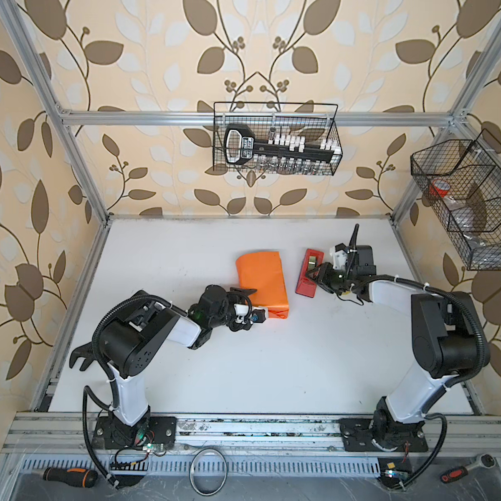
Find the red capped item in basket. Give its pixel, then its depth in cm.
(438, 186), 89.3 cm
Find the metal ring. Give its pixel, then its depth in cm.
(192, 461), 67.8 cm
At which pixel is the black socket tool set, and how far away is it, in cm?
(241, 147), 85.8 cm
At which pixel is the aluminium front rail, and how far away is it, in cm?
(26, 434), 76.8 cm
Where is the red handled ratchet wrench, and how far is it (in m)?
(487, 460), 0.708 m
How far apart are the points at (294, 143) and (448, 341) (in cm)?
57.9
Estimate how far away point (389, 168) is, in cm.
108.1
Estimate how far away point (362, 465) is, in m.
0.72
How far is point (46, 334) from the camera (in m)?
0.89
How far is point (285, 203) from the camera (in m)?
1.21
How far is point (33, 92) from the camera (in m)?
0.86
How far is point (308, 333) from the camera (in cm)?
93.3
